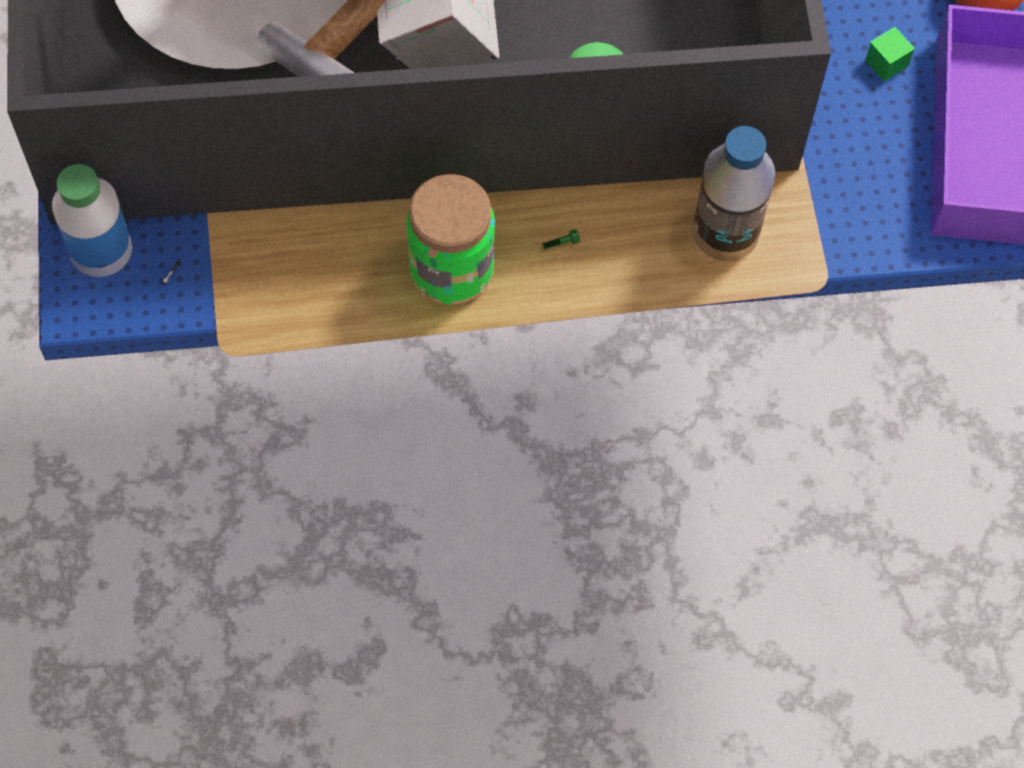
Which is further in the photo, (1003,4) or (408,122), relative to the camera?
(1003,4)

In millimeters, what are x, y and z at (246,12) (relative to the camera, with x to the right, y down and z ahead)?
(-220, -308, 1736)

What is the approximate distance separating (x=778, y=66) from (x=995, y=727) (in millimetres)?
1154

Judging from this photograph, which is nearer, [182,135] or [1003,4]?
[182,135]

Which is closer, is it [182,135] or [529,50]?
[182,135]

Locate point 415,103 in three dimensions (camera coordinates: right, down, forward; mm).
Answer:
(-71, -207, 1545)

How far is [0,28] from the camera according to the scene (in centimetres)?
281.2

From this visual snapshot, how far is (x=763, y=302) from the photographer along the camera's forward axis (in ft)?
8.727

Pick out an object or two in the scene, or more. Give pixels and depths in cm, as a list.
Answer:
- bolt (563,240): 165.1 cm
- bottle (91,222): 157.1 cm

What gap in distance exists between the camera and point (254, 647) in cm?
246.4

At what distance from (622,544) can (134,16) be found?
1.046 m

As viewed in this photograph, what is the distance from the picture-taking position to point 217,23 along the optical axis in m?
1.732

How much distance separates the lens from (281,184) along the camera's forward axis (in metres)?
1.635

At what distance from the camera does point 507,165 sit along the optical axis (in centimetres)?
164.0

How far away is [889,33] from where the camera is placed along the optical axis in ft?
5.623

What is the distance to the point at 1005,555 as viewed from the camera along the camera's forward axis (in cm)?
252.4

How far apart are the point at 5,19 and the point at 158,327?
1.338 metres

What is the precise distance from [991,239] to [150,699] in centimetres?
121.3
